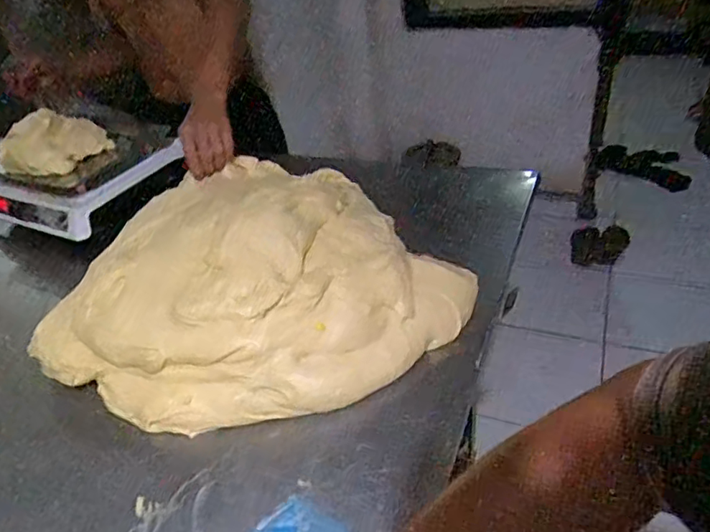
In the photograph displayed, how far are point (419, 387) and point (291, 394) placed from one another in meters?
0.14

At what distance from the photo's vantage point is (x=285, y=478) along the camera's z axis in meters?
0.49

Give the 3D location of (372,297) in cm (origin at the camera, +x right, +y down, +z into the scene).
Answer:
(1.9, 3.4, 59.3)

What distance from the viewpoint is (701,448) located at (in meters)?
0.29

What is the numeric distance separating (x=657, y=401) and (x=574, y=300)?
0.935ft

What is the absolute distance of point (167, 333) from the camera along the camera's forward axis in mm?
559

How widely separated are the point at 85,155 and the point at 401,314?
2.444ft

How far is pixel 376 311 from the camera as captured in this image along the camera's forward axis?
590 mm

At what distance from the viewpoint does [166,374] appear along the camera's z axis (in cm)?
56.8

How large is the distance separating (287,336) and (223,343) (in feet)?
0.21

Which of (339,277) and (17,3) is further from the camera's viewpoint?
(17,3)

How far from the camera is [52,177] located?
3.182 feet

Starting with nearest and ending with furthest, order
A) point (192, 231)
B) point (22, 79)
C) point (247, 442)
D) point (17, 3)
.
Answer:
point (247, 442) → point (192, 231) → point (17, 3) → point (22, 79)

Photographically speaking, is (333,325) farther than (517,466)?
Yes

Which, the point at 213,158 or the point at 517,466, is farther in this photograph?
the point at 213,158

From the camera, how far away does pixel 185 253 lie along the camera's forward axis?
63.6cm

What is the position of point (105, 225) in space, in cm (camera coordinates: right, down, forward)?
(-42.8, -6.9, 92.8)

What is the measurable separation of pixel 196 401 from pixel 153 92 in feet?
2.25

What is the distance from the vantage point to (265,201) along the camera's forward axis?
67.0cm

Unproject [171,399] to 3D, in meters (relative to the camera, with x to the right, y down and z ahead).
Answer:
(-0.189, 0.137, 0.560)

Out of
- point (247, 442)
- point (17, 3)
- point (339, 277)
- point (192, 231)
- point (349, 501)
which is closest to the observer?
point (349, 501)

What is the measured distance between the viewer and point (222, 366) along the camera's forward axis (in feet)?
1.82

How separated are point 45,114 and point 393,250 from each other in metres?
0.74
